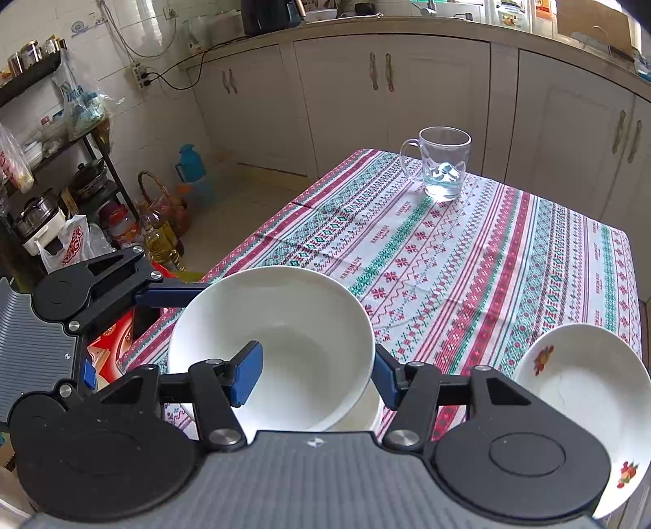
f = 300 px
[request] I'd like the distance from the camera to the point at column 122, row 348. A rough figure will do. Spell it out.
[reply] Fifty centimetres
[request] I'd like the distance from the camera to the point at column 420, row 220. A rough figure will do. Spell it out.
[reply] Forty-one centimetres
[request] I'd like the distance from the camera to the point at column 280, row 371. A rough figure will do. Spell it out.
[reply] Sixteen centimetres
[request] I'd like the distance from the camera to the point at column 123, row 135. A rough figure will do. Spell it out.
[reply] One hundred twenty-five centimetres
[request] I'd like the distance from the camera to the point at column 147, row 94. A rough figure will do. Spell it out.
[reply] One hundred twenty-three centimetres
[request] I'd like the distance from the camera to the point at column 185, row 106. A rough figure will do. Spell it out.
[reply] One hundred forty-four centimetres
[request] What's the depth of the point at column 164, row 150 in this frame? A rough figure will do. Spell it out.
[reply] One hundred forty-seven centimetres
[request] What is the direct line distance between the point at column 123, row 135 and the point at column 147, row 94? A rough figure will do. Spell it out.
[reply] Twenty-six centimetres
